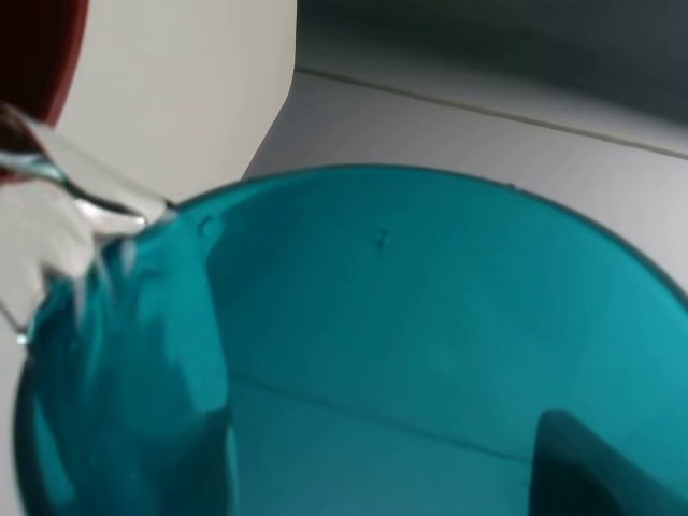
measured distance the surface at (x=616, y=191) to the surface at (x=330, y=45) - 11.2 in.
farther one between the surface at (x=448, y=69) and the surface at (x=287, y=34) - The surface at (x=448, y=69).
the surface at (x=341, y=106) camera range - 22.9 in.
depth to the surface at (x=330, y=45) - 23.9 in.
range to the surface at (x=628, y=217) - 21.2 in.
